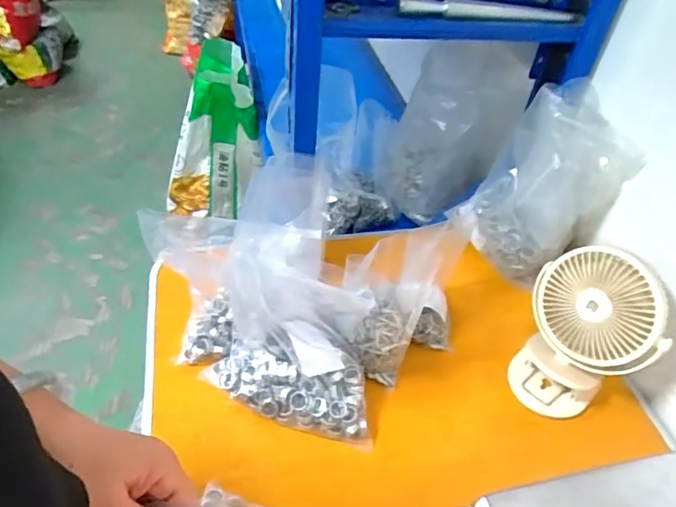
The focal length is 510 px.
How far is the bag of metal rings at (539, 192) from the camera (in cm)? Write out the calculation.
Endpoints: (596, 94), (485, 256)
Real size ~ 27.9 cm
Apparent size = sqrt((596 - 485)**2 + (256 - 94)**2) = 196 px
Depth = focal length * real size / apparent size = 510 * 27.9 / 196 = 72.6 cm
